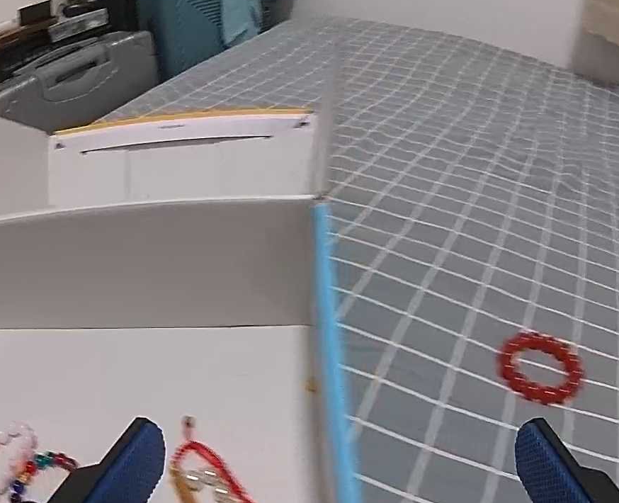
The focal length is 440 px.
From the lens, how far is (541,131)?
0.73 metres

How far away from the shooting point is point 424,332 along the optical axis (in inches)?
13.55

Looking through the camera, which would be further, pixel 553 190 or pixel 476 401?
pixel 553 190

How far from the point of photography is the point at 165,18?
90.8cm

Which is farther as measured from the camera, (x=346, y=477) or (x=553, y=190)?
(x=553, y=190)

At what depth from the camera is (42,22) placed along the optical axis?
754mm

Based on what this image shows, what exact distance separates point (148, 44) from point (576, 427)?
1.06 m

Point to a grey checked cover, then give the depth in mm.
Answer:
(546,196), 545 mm

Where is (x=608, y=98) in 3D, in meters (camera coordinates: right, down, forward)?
(0.708, -0.401, 0.835)

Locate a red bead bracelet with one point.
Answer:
(540, 368)

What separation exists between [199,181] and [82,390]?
0.911ft

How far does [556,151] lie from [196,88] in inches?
28.11

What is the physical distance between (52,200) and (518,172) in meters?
0.65

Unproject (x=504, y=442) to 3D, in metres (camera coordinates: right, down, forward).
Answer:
(0.135, 0.131, 0.260)

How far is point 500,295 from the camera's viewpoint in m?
0.38

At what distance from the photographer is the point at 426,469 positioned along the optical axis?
0.824 feet

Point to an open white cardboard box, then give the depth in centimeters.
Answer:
[121, 260], 29.9 centimeters

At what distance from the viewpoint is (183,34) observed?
0.96 meters

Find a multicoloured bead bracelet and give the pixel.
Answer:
(40, 473)

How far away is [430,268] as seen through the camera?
0.41 m

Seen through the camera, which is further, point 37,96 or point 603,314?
point 37,96
